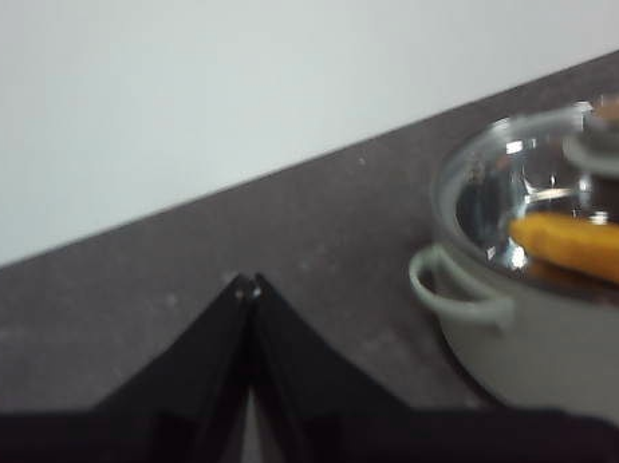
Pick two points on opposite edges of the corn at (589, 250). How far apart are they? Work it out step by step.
Physical size ≈ 3.9 cm
Edge pixels: (585, 275), (594, 224)
Size in the image = √((594 - 585)² + (275 - 224)²) = 52 px
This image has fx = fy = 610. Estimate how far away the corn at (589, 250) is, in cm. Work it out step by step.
Distance from the camera = focal length · physical size / size in the image = 610 · 3.9 / 52 = 45.8 cm
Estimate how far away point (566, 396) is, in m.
0.372
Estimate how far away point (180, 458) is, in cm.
6.6
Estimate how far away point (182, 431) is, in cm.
6.8
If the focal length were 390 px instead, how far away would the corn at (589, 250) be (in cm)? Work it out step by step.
Distance from the camera = focal length · physical size / size in the image = 390 · 3.9 / 52 = 29.2 cm
